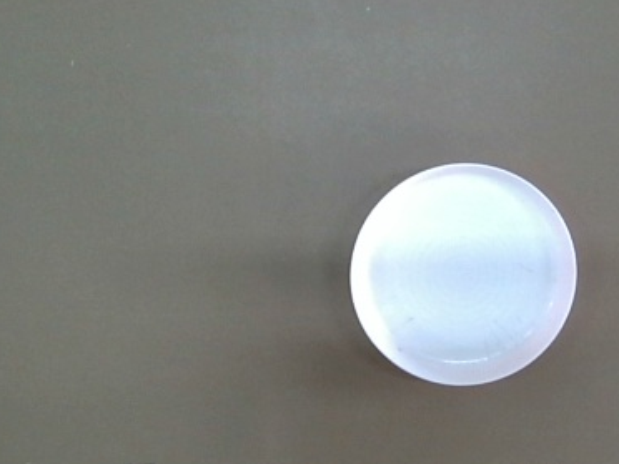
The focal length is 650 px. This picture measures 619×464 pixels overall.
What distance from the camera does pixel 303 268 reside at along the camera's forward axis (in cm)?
54.9

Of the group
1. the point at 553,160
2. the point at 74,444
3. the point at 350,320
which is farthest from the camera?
the point at 74,444

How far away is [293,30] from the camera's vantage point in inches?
20.75

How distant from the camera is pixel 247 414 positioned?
571 millimetres

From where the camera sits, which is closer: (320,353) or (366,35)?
(366,35)

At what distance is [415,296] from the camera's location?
537 millimetres

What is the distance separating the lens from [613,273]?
518 millimetres

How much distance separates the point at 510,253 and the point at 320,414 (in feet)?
0.709

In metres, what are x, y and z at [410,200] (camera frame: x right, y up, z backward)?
(0.083, 0.026, -0.526)

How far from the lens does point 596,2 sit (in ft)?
1.621

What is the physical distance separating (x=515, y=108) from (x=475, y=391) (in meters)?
0.243

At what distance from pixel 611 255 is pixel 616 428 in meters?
0.156

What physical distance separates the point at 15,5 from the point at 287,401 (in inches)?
15.43

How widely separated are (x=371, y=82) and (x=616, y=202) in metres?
0.226

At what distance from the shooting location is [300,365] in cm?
56.0

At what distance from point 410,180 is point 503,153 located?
0.084m

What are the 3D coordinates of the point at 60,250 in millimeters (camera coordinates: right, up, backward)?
(-207, -16, -572)

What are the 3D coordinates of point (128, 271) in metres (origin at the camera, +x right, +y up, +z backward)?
(-0.150, -0.034, -0.568)

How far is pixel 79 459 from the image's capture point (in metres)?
0.594

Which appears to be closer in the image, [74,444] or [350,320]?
[350,320]

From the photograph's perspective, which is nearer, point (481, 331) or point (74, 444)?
point (481, 331)

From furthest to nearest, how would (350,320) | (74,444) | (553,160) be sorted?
(74,444), (350,320), (553,160)

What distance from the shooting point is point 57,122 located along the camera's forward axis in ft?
1.835
